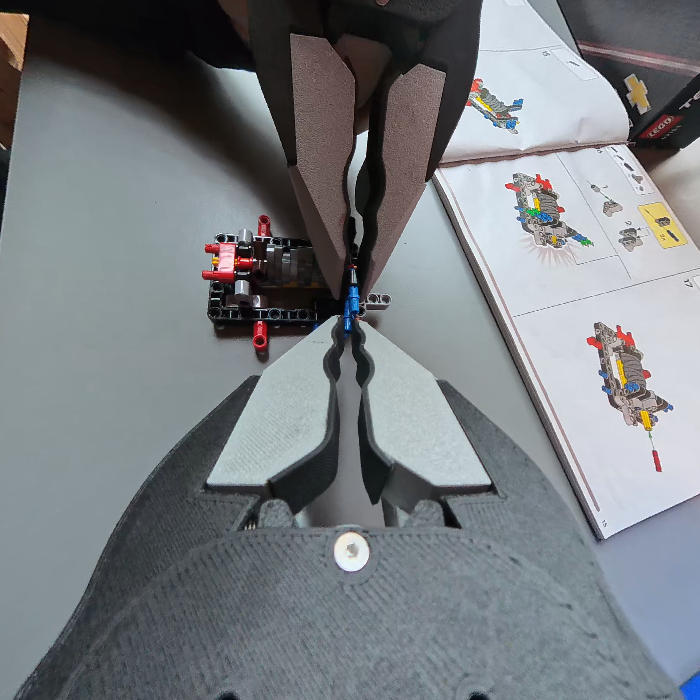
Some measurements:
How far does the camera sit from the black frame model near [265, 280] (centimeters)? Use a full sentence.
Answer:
The black frame model near [265, 280] sits 16.6 cm from the camera.
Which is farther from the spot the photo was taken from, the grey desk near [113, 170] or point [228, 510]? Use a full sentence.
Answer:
Of the pair the grey desk near [113, 170] and point [228, 510], the one farther out is the grey desk near [113, 170].
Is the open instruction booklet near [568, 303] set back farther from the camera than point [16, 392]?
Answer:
yes
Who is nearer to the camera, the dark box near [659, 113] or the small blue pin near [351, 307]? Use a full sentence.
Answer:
The dark box near [659, 113] and the small blue pin near [351, 307] differ in depth, and the closer of them is the small blue pin.
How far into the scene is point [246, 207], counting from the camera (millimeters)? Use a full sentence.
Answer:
The camera sees point [246, 207] at a depth of 197 mm.
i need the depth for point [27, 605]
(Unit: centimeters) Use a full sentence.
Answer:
Point [27, 605] has a depth from the camera of 12.6 cm.
